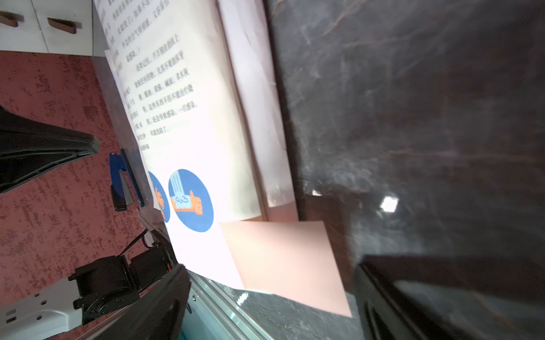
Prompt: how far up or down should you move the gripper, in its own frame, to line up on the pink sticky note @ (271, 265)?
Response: 2.6cm down.

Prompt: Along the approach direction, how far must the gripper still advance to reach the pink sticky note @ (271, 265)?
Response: 2.6cm.

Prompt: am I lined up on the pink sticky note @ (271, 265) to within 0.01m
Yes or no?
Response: No

